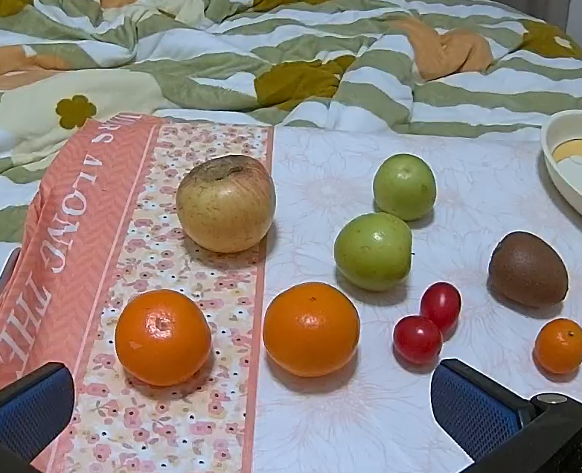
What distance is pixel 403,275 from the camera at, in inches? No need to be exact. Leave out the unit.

15

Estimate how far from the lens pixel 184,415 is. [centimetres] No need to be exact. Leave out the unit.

31

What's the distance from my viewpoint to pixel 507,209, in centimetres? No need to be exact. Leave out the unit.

46

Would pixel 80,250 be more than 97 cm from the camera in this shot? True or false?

False.

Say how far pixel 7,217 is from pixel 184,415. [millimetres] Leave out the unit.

510

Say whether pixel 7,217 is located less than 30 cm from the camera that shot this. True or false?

False.

